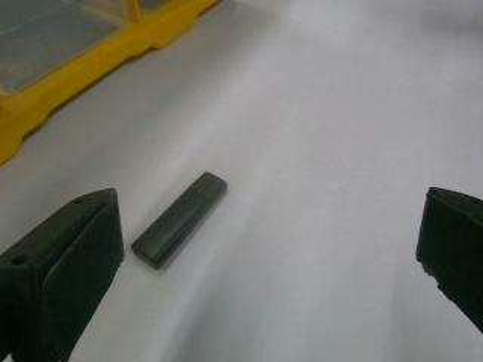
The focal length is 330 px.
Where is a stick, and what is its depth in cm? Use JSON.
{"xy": [180, 219], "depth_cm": 17.2}
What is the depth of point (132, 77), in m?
0.25
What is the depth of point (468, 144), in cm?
23.5
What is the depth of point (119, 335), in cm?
14.4
